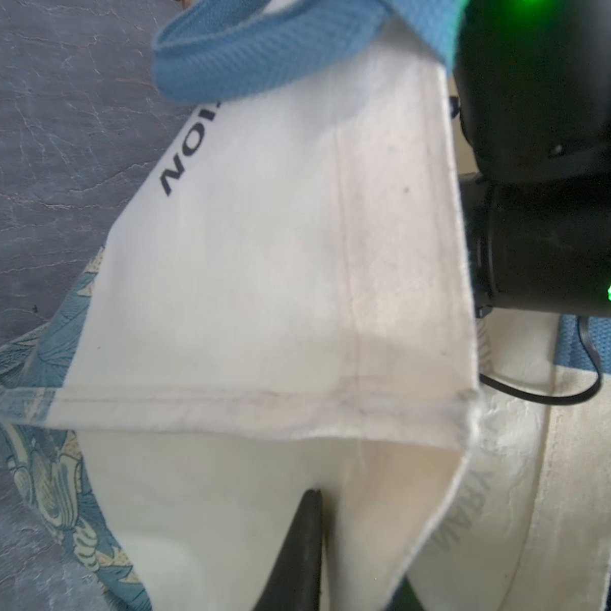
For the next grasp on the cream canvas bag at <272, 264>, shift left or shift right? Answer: Left.
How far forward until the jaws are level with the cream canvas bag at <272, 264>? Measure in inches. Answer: It's 0.8 inches.
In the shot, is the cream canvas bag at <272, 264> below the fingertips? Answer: No.
